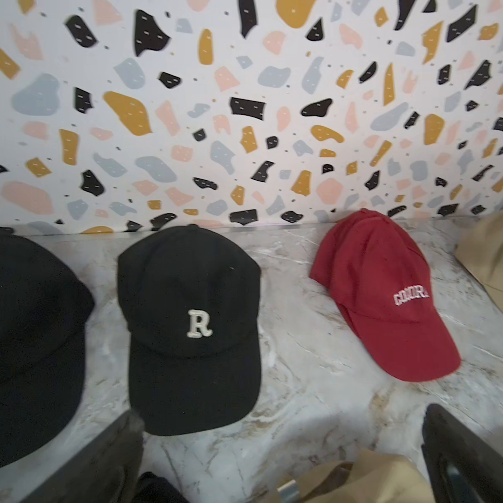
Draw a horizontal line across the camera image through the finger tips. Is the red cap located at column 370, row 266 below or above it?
Above.

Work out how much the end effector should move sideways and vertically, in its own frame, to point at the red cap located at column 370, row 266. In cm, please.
13.4 cm right / 10.7 cm down.

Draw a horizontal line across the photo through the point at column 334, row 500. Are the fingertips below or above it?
Above.

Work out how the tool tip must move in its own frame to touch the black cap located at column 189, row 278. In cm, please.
10.9 cm left / 8.0 cm down / 22.8 cm forward.

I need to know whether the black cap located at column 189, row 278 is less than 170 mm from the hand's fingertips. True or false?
false

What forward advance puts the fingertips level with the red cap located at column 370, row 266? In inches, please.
Approx. 12.1 in.

